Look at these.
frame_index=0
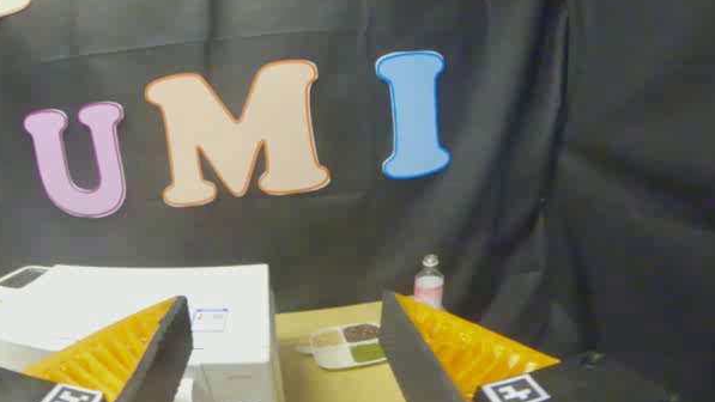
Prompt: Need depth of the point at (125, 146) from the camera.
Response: 27.6 inches.

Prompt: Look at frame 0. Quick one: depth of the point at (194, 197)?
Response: 29.8 inches.

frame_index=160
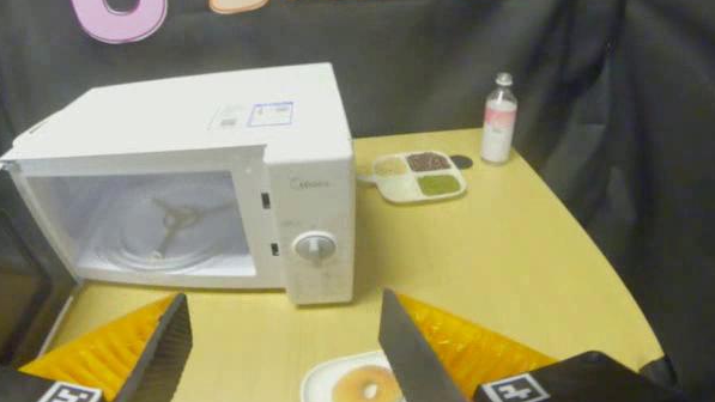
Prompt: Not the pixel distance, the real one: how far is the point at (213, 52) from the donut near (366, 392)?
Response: 27.9 inches.

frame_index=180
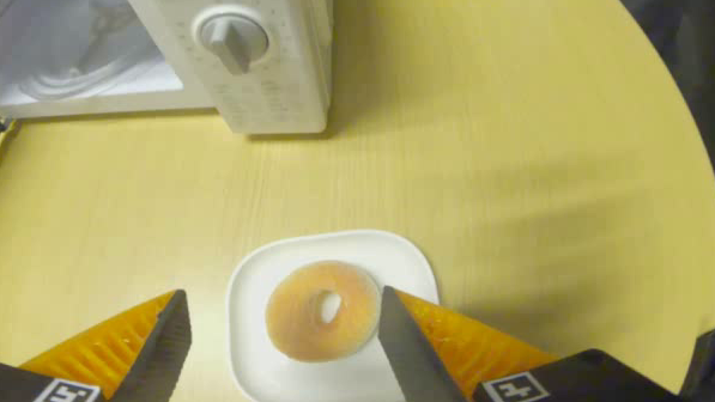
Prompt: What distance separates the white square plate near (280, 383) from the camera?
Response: 8.6 inches.

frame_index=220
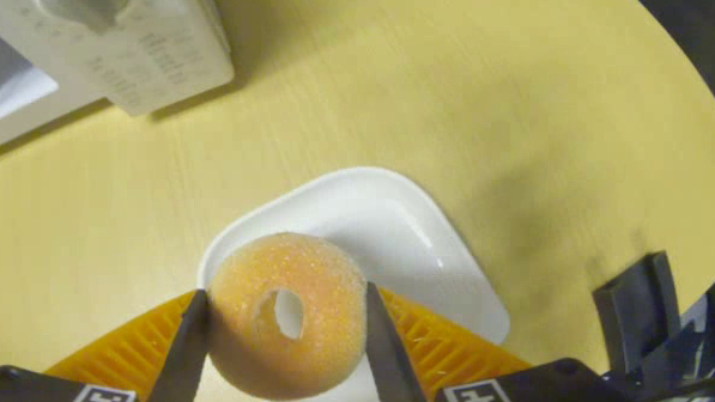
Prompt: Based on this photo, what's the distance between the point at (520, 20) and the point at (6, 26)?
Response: 12.9 inches.

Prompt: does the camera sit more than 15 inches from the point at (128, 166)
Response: No.

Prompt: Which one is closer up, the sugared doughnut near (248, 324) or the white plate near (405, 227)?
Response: The sugared doughnut.

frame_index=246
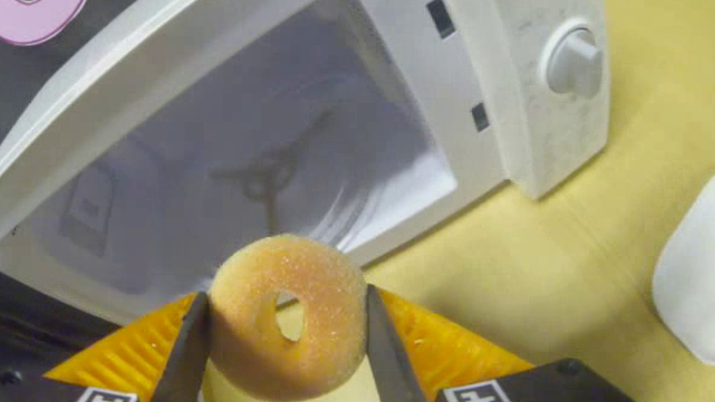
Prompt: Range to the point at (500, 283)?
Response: 10.0 inches.

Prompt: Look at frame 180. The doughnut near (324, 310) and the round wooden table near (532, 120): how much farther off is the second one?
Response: 2.5 inches.

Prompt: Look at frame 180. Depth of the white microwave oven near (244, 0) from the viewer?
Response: 6.4 inches.

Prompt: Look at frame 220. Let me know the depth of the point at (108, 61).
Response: 6.2 inches.

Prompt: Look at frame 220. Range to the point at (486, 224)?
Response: 8.2 inches.

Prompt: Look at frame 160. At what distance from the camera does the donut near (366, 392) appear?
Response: 13.3 inches.

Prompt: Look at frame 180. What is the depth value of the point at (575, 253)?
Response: 9.6 inches.

